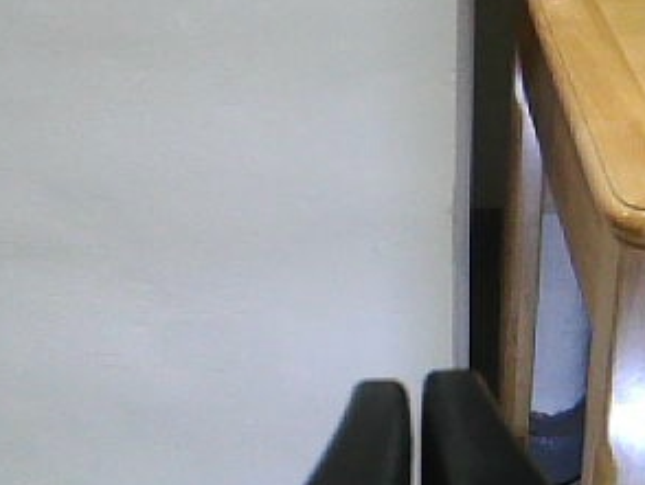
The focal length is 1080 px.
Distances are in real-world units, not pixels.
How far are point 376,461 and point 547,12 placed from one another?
0.695m

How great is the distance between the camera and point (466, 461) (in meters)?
0.097

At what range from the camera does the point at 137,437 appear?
3.323 feet

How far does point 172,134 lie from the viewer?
33.07 inches

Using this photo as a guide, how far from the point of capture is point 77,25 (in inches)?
31.29

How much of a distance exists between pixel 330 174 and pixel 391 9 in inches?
5.71

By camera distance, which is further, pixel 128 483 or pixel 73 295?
pixel 128 483

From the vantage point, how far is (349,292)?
0.915m

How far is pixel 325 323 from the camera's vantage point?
933 mm

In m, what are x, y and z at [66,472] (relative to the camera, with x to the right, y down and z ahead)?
(-0.232, 0.210, 1.040)

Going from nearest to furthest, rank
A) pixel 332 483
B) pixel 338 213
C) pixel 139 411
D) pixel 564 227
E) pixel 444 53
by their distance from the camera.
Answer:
pixel 332 483 → pixel 564 227 → pixel 444 53 → pixel 338 213 → pixel 139 411

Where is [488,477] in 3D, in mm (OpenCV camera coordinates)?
(14, 20, 94)

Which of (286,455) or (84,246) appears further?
(286,455)

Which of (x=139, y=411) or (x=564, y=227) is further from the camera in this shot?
(x=139, y=411)

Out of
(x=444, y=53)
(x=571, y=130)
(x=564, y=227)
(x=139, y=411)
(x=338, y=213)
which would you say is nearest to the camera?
(x=571, y=130)

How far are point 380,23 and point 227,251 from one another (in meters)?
0.234

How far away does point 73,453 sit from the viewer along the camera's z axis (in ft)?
3.370

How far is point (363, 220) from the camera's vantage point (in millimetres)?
876

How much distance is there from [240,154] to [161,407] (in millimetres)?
269

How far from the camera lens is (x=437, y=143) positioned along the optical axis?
2.735 ft

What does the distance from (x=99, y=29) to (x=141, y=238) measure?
0.589 ft

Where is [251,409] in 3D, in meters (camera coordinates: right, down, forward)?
(-0.062, 0.148, 0.988)

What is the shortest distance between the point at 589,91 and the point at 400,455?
22.49 inches
